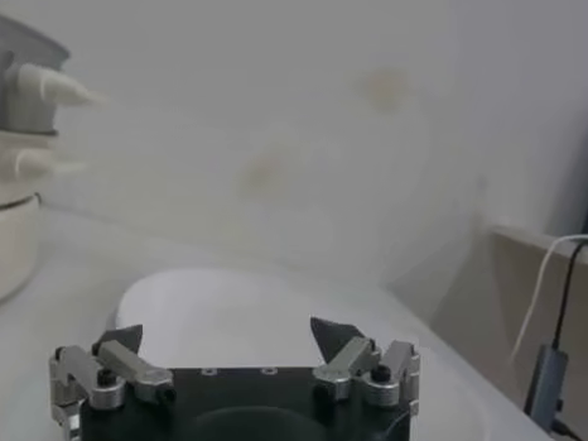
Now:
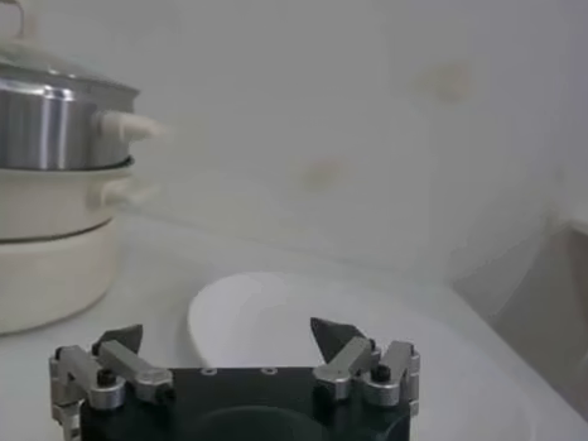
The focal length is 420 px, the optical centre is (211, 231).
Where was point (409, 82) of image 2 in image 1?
[350, 86]
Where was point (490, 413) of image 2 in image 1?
[444, 408]
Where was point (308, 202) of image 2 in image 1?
[250, 203]
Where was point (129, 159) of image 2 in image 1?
[52, 133]
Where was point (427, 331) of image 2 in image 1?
[374, 329]
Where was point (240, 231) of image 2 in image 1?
[179, 233]
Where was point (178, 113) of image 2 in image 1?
[115, 104]
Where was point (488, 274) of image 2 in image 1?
[423, 278]
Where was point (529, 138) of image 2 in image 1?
[458, 146]
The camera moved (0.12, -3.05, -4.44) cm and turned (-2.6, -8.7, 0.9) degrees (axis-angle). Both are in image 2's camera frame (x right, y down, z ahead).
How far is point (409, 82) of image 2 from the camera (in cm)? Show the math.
In image 1: (350, 86)
Lens distortion: small
With the camera's turn undone = (350, 86) rotated by (2.6, 8.7, -0.9) degrees = (426, 51)
Shift in y = 51 - 82 = -31 px
Pixels from centre = 51 - 231 = -180 px
Depth = (focal length * move down - pixels from centre * move ahead) / shift = (420 * (-3.05) - (-180) * (-4.44)) / (-31) = (-1281 - 799.2) / (-31) = -2080.2 / (-31) = 67.1 cm
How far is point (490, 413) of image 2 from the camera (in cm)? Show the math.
In image 1: (444, 408)
Lens distortion: small
With the camera's turn undone = (444, 408) rotated by (2.6, 8.7, -0.9) degrees = (533, 399)
Shift in x = 533 - 490 = 43 px
Pixels from centre = 533 - 211 = 322 px
Depth = (focal length * move right - pixels from centre * move ahead) / shift = (420 * 0.12 - 322 * (-4.44)) / 43 = (50.4 - (-1429.68)) / 43 = 1480.08 / 43 = 34.4 cm
